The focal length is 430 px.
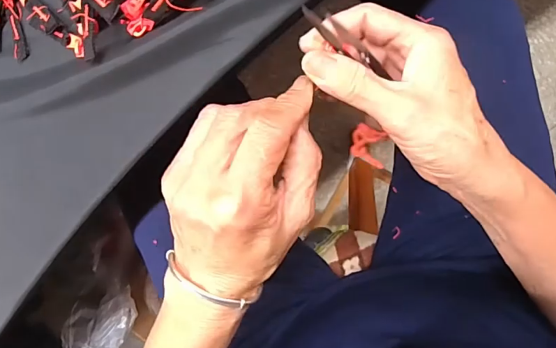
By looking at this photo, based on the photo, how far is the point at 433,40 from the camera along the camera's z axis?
21.6cm

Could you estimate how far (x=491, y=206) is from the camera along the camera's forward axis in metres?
0.23

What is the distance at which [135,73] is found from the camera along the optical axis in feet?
0.88

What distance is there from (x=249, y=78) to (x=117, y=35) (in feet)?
0.32

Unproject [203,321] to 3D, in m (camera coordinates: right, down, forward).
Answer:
(-0.046, 0.088, 0.246)

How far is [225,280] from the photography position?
23.1 cm

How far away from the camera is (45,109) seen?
0.28 meters

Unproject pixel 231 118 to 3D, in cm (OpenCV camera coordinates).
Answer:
(-2.3, -2.8, 21.4)

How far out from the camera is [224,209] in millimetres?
196

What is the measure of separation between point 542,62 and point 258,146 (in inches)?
39.10

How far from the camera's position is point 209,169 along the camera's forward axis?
208mm

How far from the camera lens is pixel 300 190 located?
23.3 cm

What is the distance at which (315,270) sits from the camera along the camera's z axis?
421mm

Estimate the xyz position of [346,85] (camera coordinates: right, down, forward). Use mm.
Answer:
(35, -47, 220)
